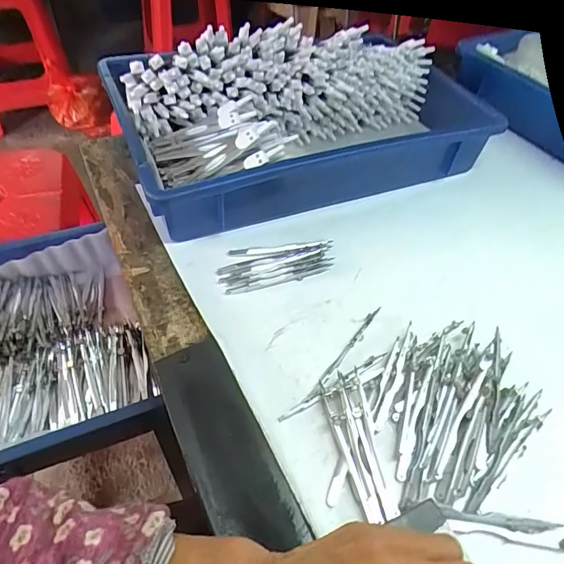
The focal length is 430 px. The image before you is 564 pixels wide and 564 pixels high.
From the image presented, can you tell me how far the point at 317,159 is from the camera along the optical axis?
0.427 metres

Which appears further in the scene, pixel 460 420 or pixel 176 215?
pixel 176 215

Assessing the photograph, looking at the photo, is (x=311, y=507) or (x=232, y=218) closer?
(x=311, y=507)

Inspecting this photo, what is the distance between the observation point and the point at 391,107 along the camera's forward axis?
1.973 ft

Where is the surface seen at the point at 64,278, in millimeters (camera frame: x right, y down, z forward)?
(-314, -5, 624)

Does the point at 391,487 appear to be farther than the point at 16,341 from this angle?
No

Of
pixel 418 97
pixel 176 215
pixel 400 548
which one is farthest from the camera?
pixel 418 97

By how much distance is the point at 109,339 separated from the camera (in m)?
0.511

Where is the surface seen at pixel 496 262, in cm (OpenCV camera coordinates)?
(25.1, -2.3, 50.7)

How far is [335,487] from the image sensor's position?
30.1 centimetres

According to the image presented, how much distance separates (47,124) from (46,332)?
6.529 ft

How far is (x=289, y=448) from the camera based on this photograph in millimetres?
314

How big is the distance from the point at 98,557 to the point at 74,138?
2246 millimetres

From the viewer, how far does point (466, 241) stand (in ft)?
1.685

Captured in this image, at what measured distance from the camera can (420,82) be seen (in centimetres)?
60.1

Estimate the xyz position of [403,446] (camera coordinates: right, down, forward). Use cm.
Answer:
(8.9, 12.1, 31.8)

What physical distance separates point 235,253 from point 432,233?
233 mm

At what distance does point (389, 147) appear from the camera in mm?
459

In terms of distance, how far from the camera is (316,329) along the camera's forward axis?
0.390m

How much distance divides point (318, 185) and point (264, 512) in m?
0.312

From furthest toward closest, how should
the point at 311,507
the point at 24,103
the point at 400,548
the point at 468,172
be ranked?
the point at 24,103 > the point at 468,172 > the point at 311,507 > the point at 400,548

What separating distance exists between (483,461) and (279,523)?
0.155m

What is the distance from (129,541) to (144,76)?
17.43 inches
